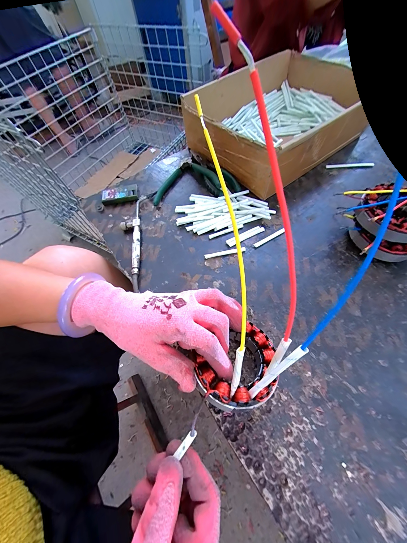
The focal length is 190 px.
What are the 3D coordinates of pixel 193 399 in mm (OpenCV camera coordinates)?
(-35, 460, 693)

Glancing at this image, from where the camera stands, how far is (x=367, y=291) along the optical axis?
0.849 feet

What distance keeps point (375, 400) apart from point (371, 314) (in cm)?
9.7

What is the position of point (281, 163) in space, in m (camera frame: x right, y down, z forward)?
(0.117, -0.162, 0.287)

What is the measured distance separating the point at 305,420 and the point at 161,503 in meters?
0.150

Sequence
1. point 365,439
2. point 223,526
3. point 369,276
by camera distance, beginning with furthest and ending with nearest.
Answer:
1. point 223,526
2. point 369,276
3. point 365,439

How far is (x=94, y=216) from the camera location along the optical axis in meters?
0.362

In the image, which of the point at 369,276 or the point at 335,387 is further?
the point at 369,276

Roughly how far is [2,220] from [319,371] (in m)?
1.841

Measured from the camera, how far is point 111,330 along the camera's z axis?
0.580 feet

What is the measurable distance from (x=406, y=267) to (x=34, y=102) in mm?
1525

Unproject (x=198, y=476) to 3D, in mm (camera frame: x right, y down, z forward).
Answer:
(-4, 161, 151)

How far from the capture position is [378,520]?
0.163 m

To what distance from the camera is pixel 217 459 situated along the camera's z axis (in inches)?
24.08

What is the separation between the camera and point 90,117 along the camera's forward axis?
3.754ft

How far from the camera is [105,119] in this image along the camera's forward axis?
1.272 metres

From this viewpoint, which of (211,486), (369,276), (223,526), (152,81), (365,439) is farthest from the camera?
(152,81)

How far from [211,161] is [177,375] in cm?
37.6

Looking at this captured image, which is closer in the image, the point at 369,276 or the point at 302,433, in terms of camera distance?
the point at 302,433

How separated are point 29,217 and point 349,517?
1.750 metres

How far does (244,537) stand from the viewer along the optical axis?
52.5cm

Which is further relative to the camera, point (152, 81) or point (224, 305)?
point (152, 81)

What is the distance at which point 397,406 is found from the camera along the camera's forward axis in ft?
0.654
